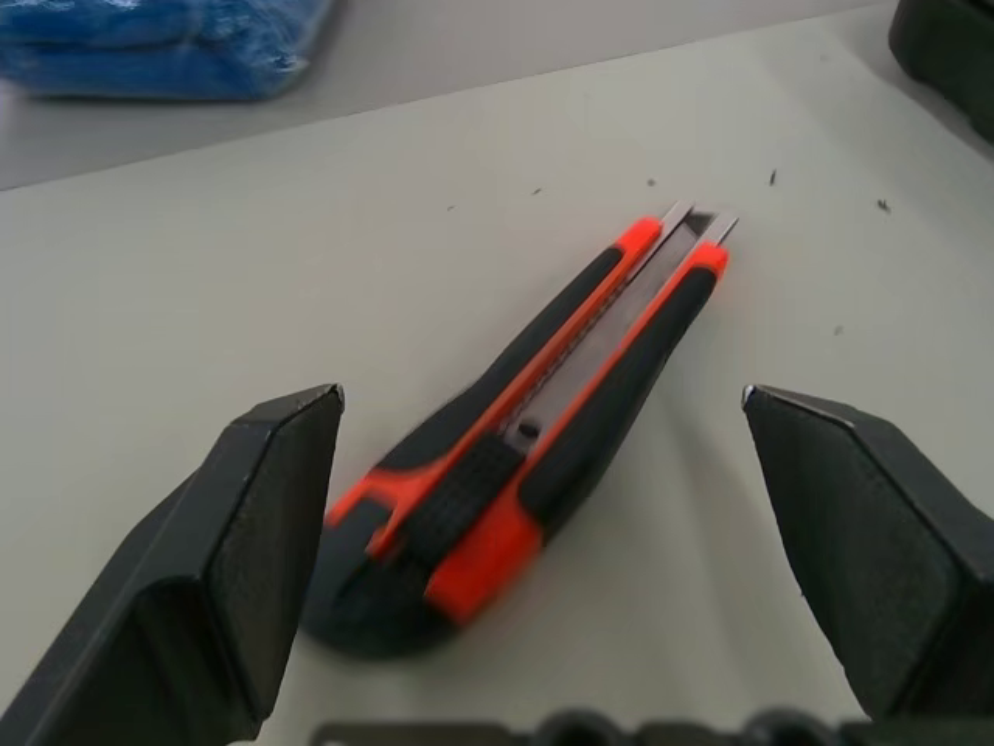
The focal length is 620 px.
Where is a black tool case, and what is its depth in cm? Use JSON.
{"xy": [940, 38], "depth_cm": 19.6}
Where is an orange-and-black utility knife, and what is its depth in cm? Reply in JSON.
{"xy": [468, 498], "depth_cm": 11.8}
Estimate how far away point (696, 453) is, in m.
0.138
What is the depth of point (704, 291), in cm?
15.3
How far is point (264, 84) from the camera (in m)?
0.233
